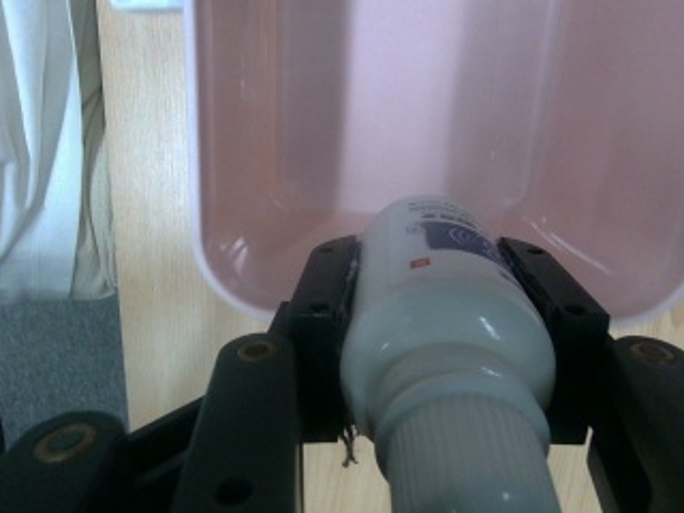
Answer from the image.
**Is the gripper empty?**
No, it's holding something.

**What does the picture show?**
A black gripper is grasping a white bottle beside a pink bin on a light wood surface.

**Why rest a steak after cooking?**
Resting helps the steak keep more of its juices when it's cut.

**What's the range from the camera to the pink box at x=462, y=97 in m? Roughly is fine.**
Around 0.24m.

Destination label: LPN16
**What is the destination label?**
The destination label is LPN16.

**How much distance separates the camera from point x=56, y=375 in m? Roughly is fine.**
Around 0.96m.

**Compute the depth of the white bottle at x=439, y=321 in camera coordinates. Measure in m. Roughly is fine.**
Around 0.07m.

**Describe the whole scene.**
A black gripper holds a white bottle with a ribbed cap near the edge of a pink plastic bin. The bin sits on a light wood surface. Pale fabric and a dark grey floor are visible on the left.

